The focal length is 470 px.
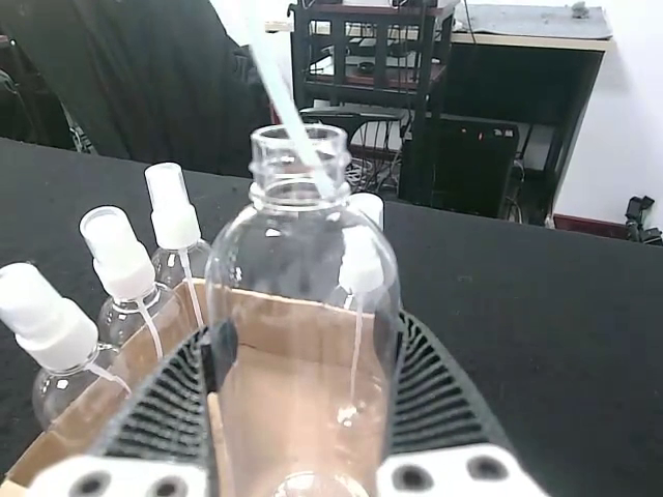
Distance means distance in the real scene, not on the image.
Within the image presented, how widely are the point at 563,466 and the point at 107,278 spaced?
0.800ft

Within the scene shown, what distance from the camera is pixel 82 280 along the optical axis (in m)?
0.37

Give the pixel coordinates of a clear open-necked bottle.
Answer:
(300, 290)

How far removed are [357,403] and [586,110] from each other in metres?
1.59

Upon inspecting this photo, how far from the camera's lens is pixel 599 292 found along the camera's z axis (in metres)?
0.35

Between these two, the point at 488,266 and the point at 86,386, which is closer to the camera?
the point at 86,386

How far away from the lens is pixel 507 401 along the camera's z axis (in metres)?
0.28

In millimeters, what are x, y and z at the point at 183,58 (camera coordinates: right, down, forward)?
(-247, -323, 821)

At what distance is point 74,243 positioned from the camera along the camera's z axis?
41.3 centimetres

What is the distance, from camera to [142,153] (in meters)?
0.82

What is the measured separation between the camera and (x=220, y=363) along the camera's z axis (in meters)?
0.11

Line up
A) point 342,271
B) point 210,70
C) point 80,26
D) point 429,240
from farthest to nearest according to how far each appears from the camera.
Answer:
point 210,70 > point 80,26 > point 429,240 > point 342,271

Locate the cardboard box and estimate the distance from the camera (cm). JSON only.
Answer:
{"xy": [259, 310], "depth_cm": 10.4}

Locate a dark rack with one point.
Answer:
[364,61]

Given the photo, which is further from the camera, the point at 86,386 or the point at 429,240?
the point at 429,240

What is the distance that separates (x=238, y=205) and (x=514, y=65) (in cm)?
130.8

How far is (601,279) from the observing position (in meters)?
0.36

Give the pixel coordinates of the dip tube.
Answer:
(285, 103)

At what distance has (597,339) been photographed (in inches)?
12.37

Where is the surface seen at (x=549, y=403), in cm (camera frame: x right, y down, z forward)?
(13.2, 9.4, 27.7)

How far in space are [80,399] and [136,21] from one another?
0.73m
